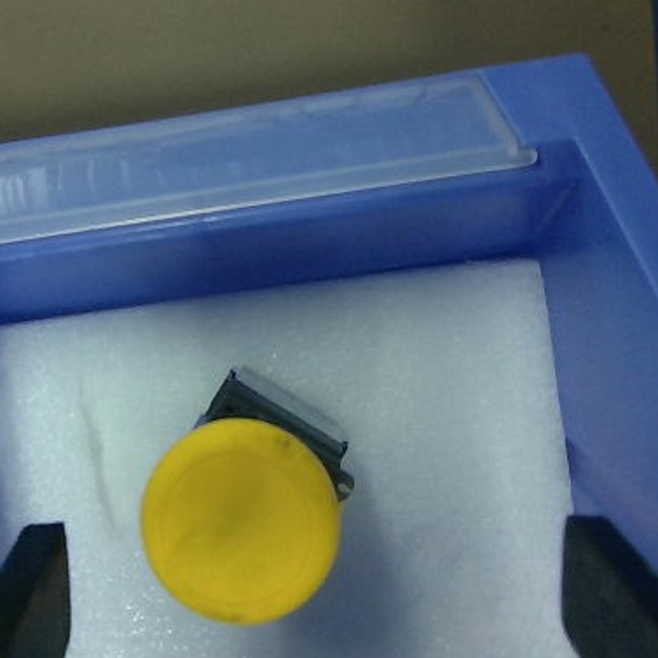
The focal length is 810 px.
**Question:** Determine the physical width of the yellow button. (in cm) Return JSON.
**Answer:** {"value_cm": 3.7}

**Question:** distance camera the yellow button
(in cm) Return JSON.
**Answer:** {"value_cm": 15.1}

